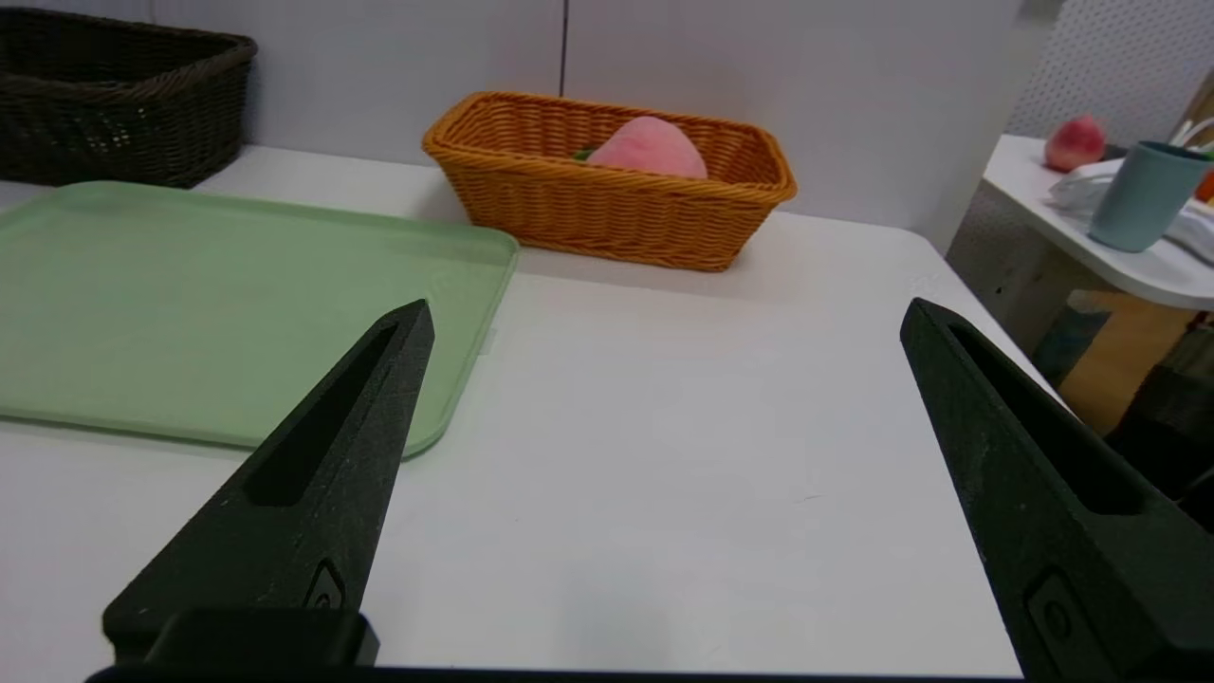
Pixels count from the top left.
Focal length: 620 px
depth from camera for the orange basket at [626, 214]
It's 48.7 centimetres away.
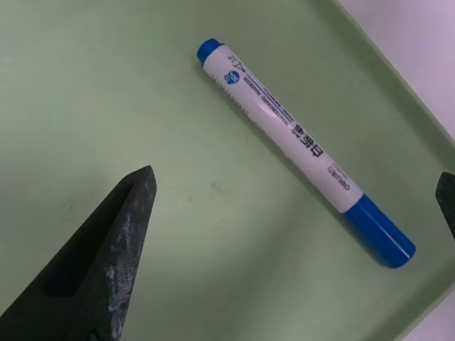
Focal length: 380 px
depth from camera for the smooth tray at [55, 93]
It's 18.8 centimetres away.
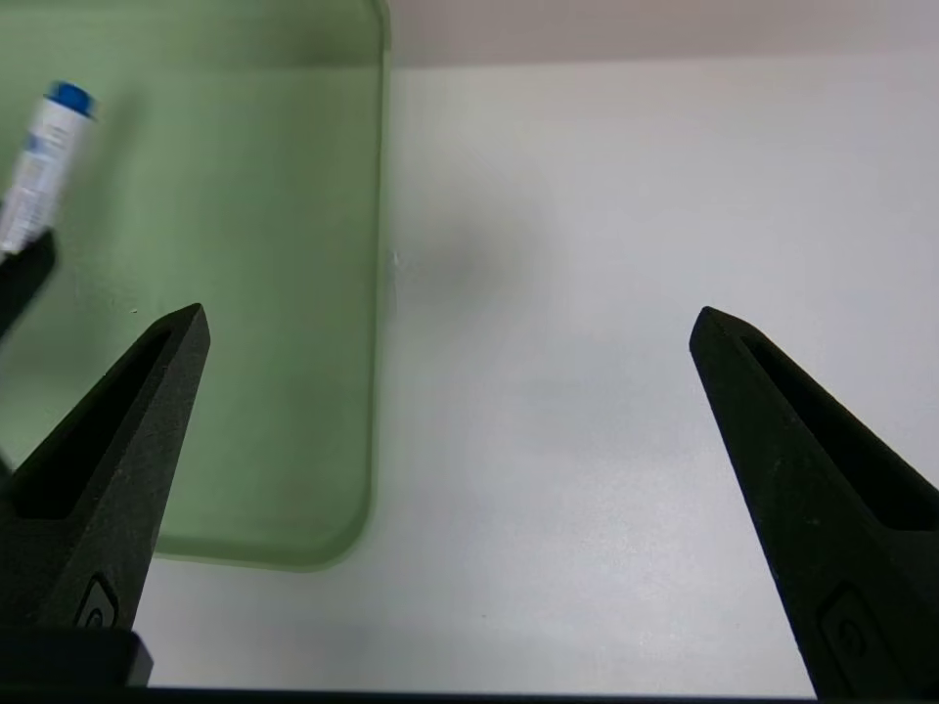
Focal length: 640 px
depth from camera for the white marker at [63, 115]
It's 23.7 centimetres away.
